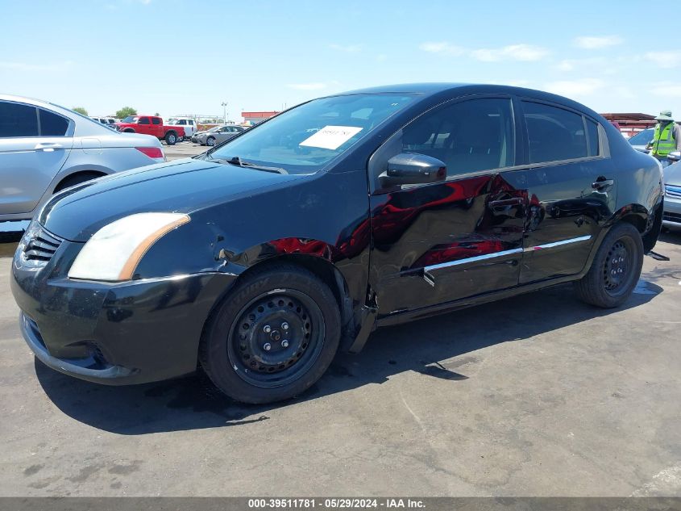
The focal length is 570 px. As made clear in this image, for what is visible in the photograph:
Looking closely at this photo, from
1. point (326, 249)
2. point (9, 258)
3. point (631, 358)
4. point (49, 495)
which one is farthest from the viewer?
point (9, 258)

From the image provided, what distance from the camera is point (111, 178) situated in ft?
11.5

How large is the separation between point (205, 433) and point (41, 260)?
45.5 inches

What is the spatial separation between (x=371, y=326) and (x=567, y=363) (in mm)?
1359

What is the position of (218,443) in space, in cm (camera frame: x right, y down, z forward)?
(-57, 87, 262)

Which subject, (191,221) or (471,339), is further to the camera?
(471,339)

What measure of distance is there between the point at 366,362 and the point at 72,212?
1.88 m

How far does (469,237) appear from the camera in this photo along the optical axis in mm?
3432

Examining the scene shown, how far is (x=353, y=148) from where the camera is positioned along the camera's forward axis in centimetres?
311

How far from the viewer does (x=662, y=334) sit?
13.5 ft

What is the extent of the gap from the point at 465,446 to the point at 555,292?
2843mm

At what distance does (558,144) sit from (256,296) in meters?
2.51

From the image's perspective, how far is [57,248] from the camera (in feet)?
8.89

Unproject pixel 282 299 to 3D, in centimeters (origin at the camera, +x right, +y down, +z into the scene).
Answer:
(-29, 22, 287)

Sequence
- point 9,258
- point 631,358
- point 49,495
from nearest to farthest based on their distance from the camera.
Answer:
1. point 49,495
2. point 631,358
3. point 9,258

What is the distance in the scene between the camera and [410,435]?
2715mm

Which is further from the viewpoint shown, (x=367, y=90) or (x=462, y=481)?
(x=367, y=90)

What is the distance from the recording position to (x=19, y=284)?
9.19 ft

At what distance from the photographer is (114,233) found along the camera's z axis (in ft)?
8.59

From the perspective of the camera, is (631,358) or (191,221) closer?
(191,221)

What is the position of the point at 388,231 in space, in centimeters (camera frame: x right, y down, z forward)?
(26, -13, 310)

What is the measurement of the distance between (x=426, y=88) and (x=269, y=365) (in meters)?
2.00

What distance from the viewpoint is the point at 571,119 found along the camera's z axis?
4.20m
